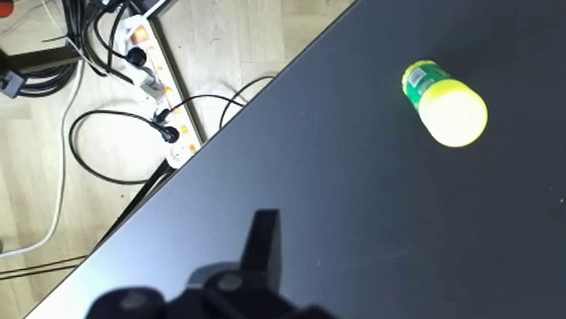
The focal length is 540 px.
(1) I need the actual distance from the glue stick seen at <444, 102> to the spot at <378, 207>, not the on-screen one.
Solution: 155 millimetres.
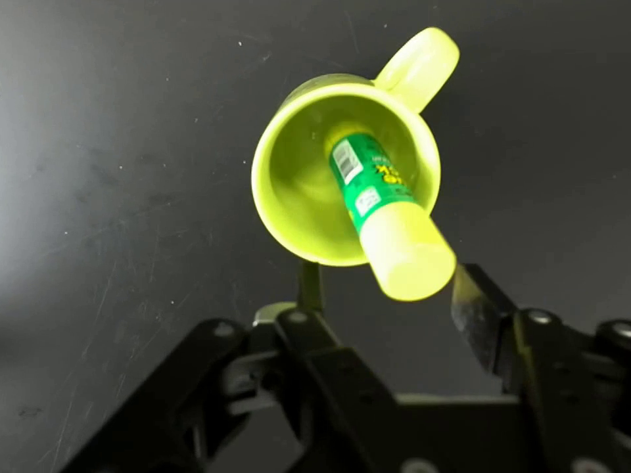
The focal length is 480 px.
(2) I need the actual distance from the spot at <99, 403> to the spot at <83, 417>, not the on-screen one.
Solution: 23 millimetres.
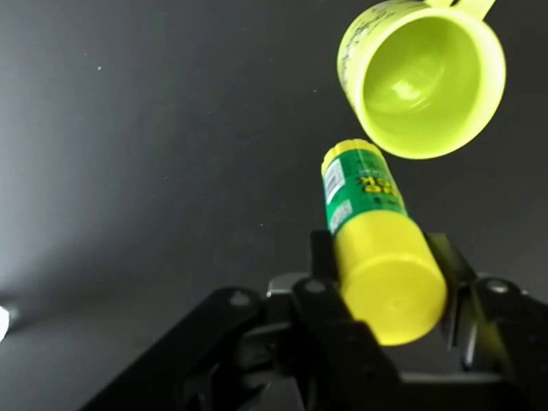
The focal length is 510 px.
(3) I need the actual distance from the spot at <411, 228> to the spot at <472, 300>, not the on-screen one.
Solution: 33 millimetres.
